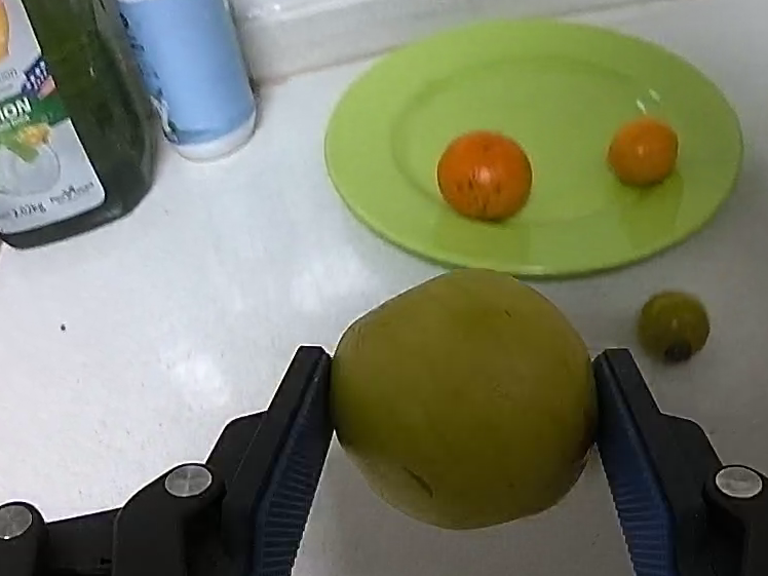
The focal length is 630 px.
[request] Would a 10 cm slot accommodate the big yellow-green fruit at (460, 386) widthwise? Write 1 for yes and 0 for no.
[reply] 1
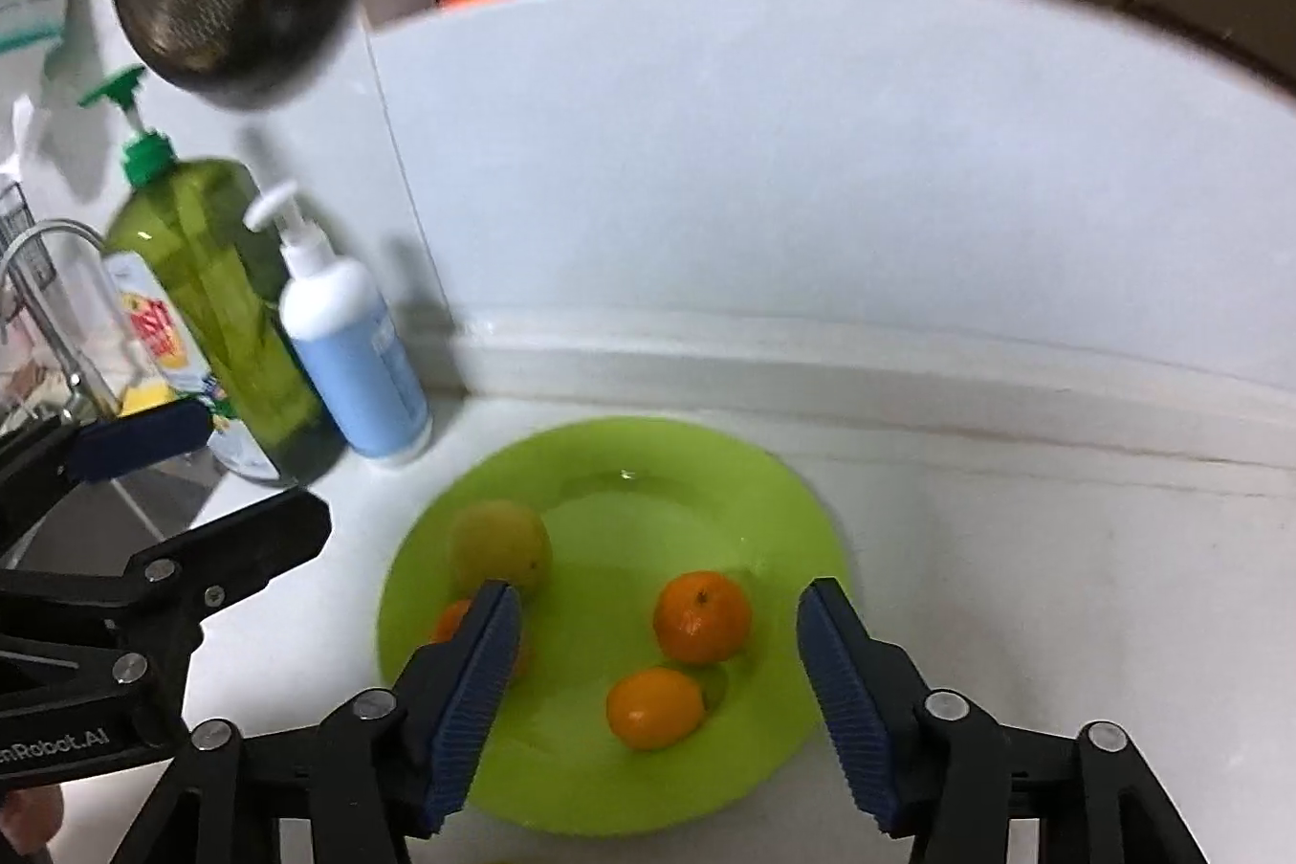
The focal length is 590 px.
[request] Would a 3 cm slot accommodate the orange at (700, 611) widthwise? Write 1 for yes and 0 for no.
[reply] 0
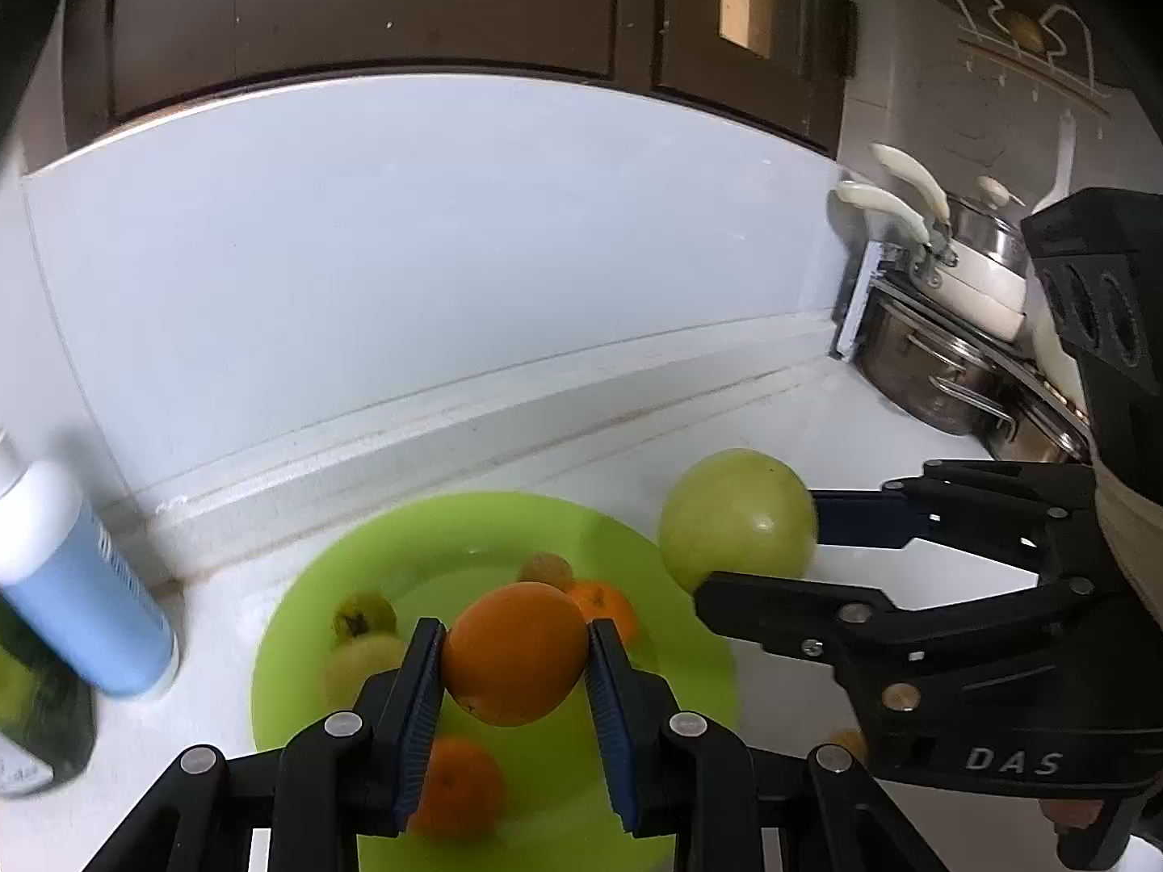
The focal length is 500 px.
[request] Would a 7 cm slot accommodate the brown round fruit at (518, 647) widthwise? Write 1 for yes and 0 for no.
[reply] 1
